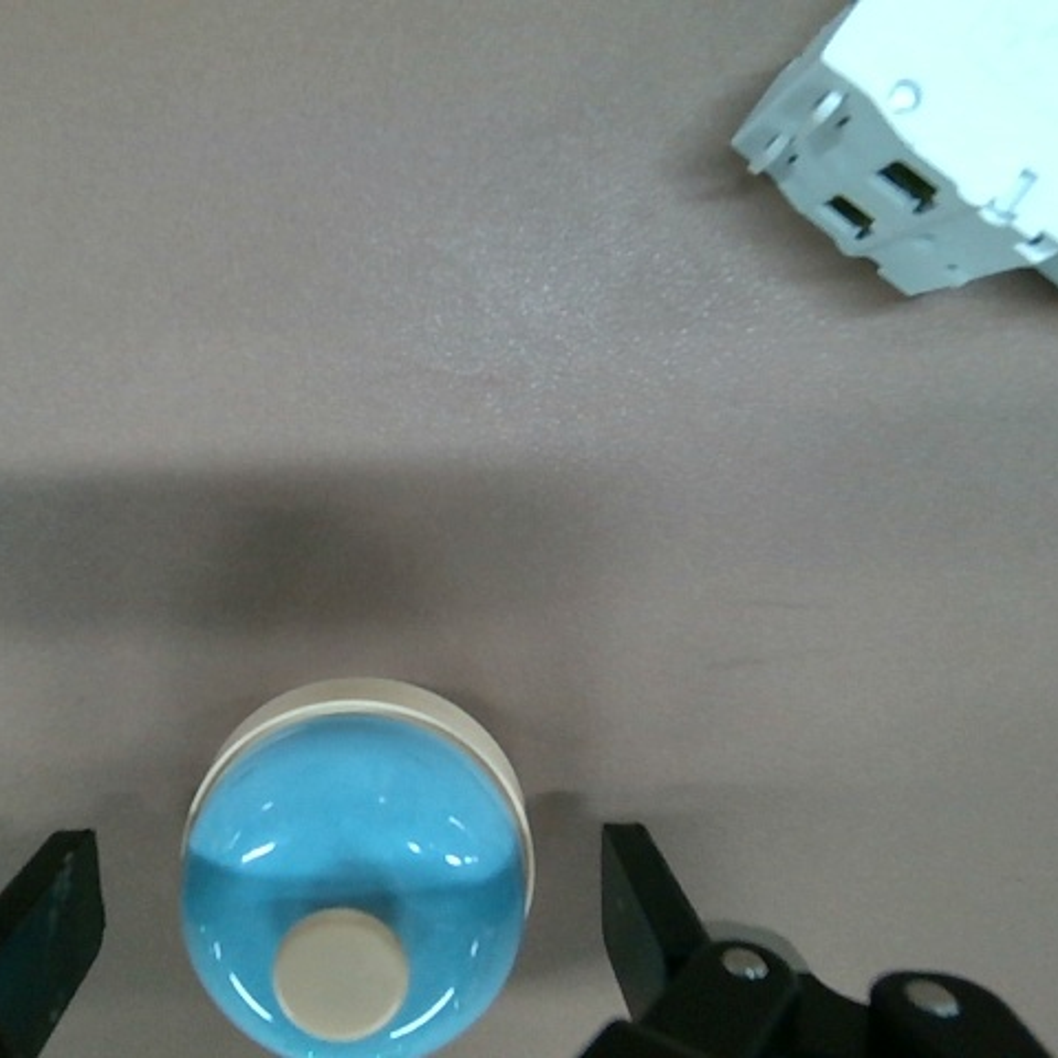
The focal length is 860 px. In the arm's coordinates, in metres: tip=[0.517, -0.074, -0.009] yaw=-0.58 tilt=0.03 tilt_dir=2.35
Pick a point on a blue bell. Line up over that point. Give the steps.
Blue bell: at (358, 860)
Going straight down, the gripper lands at: (349, 842)
Gap right in the picture ≈ 0.005 m
Gap up in the picture ≈ 0.015 m (measured in the arm's xy plane; from this camera angle, the point appears below the landing spot)
Picture right, in the arm's axes = (cos(yaw), sin(yaw)) = (cos(-0.58), sin(-0.58)) = (0.836, -0.548)
Picture up, in the arm's axes = (-sin(yaw), cos(yaw)) = (0.548, 0.836)
Move = gap right · picture right + gap up · picture up = 0.005 · (0.836, -0.548) + 0.015 · (0.548, 0.836) = (0.012, 0.010) m
Target = tip + move = (0.517, -0.074) + (0.012, 0.010) = (0.529, -0.064) m
Length of the move = √(0.012² + 0.010²) = 0.016 m
Already lined up (within 0.02 m)? 0.016 < 0.02, so yes
